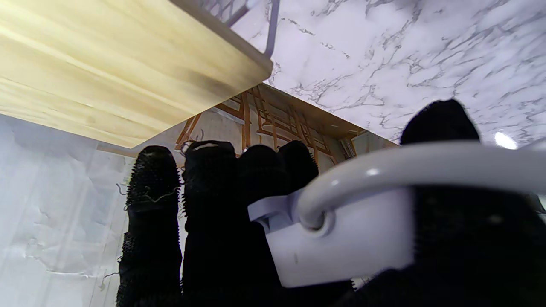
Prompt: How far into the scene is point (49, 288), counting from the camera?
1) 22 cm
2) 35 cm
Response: 2

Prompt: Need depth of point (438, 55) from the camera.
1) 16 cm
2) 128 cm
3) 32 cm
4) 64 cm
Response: 3

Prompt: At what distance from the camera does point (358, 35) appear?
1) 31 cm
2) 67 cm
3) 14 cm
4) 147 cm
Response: 1

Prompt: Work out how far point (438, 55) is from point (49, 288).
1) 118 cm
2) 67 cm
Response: 2

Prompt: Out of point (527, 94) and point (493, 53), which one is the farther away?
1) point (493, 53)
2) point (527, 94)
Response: 2

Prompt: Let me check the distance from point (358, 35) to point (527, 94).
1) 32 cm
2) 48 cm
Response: 1

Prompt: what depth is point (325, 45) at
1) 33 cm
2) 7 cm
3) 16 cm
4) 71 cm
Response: 1

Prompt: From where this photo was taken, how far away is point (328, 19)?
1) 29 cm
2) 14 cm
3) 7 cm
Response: 1

